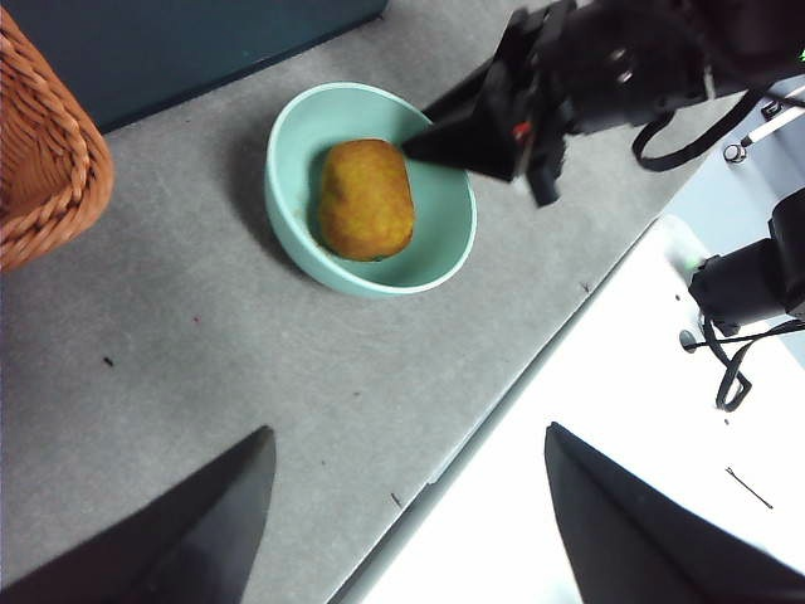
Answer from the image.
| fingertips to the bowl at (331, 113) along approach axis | 233 millimeters |
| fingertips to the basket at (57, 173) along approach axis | 124 millimeters |
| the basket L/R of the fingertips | left |
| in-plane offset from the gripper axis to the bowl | left 46 millimeters, then up 58 millimeters |
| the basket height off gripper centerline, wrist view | up 40 millimeters |
